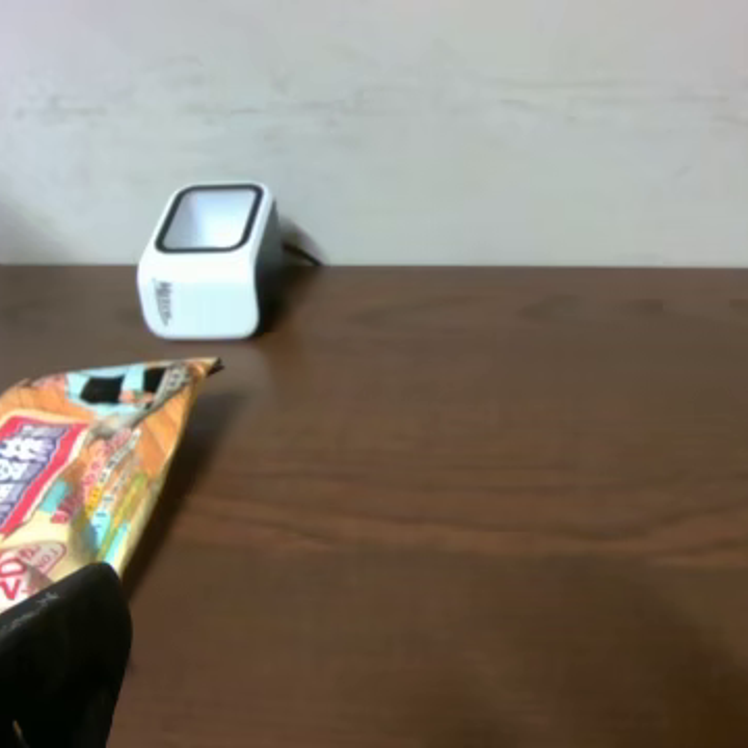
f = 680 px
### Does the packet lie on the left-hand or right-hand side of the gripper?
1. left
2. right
1

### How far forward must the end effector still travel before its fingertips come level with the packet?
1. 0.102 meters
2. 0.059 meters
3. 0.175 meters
3

